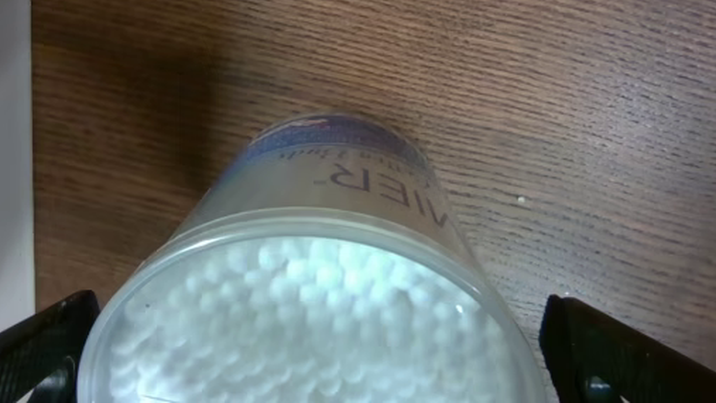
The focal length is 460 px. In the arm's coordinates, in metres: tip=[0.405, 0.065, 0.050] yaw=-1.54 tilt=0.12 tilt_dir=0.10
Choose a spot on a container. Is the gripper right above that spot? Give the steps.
Container: pixel (311, 297)
Spot straight below the gripper: (332, 315)
Offset right in the image ≈ -0.002 m
Offset up in the image ≈ 0.017 m
Image right, in the arm's axes = (cos(yaw), sin(yaw)) = (cos(-1.54), sin(-1.54)) = (0.031, -1.000)
Image up, in the arm's axes = (-sin(yaw), cos(yaw)) = (1.000, 0.031)
Move = offset right * image right + offset up * image up = -0.002 * (0.031, -1.000) + 0.017 * (1.000, 0.031) = (0.017, 0.003) m
Target = tip + move = (0.405, 0.065) + (0.017, 0.003) = (0.422, 0.068) m
Length of the move = sqrt(0.017^2 + 0.003^2) = 0.017 m
Lined up (within 0.02 m)? 0.017 < 0.02, so yes
